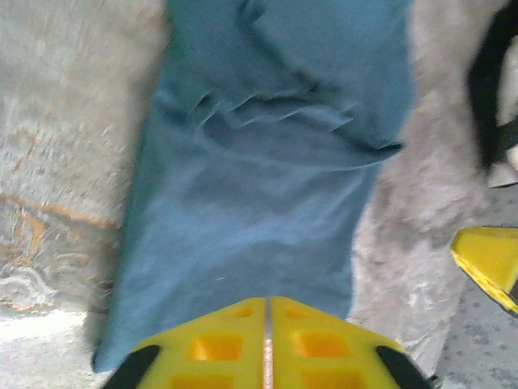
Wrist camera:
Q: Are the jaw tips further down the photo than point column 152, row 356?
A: No.
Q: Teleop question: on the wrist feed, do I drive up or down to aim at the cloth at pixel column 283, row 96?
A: Needs to go up.
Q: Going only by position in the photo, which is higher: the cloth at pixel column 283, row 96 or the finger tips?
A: In the photo, the cloth at pixel column 283, row 96 appears higher than the finger tips.
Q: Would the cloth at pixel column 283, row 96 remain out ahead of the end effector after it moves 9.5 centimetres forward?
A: Yes
